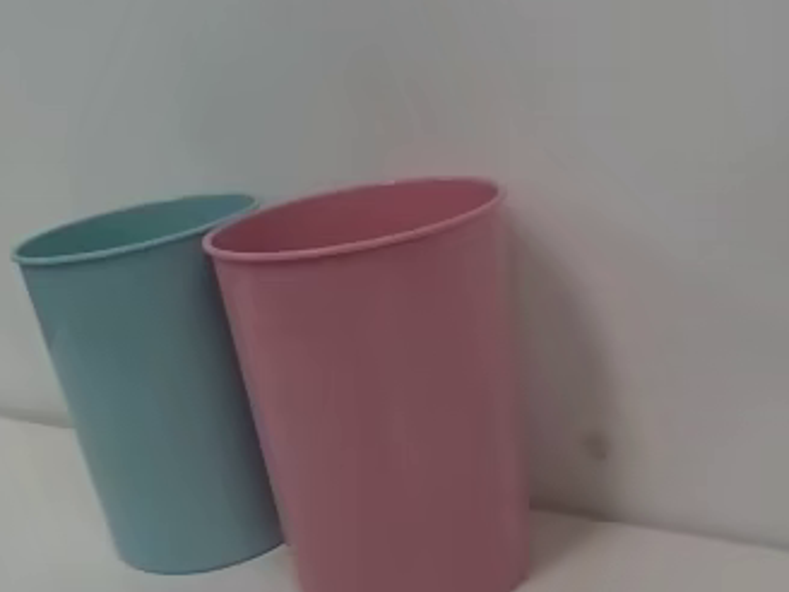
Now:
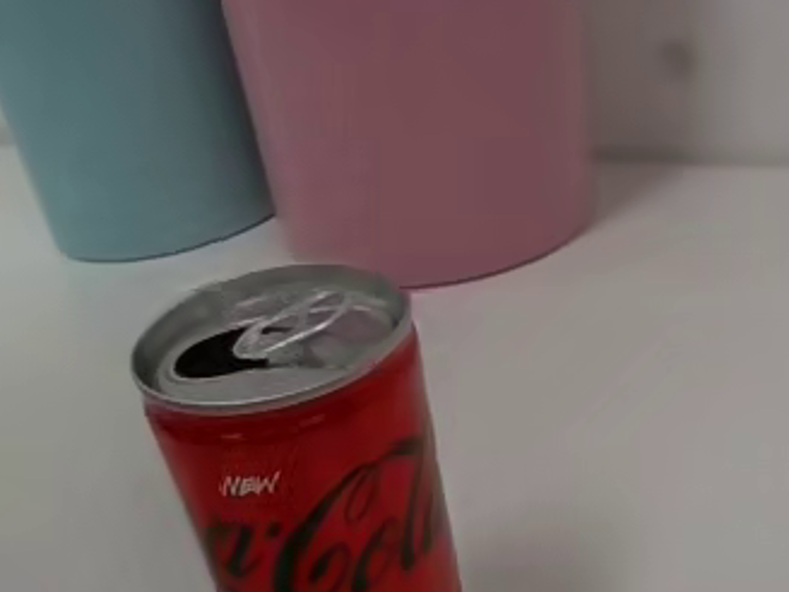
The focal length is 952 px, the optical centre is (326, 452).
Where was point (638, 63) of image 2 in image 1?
[567, 446]
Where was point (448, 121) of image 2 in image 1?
[411, 521]
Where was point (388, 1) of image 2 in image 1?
[367, 446]
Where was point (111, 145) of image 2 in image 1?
[165, 494]
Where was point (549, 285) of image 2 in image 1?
out of view
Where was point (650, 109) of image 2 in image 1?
[578, 478]
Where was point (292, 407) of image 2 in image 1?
out of view
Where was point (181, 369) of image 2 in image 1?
out of view
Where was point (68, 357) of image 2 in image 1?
out of view
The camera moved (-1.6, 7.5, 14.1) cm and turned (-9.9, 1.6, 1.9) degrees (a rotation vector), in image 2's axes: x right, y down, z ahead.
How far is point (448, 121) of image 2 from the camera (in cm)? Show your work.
Same point in image 1: (411, 521)
Lens distortion: small
Without the rotation = (411, 521) rotated by (9.9, -1.6, -1.9) degrees = (384, 354)
Parallax in y = 354 - 121 = 233 px
Pixels from centre = 354 - 452 = -98 px
Depth = (focal length · move down - pixels from centre · move ahead) / parallax = (952 · 7.5 - (-98) · 14.1) / 233 = (7140 - (-1381.8)) / 233 = 8521.8 / 233 = 36.6 cm
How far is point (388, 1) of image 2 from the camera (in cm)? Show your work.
Same point in image 1: (367, 446)
Lens distortion: small
Without the rotation = (367, 446) rotated by (9.9, -1.6, -1.9) degrees = (338, 279)
Parallax in y = 279 - 1 = 278 px
Pixels from centre = 279 - 452 = -173 px
Depth = (focal length · move down - pixels from centre · move ahead) / parallax = (952 · 7.5 - (-173) · 14.1) / 278 = (7140 - (-2439.3)) / 278 = 9579.3 / 278 = 34.5 cm
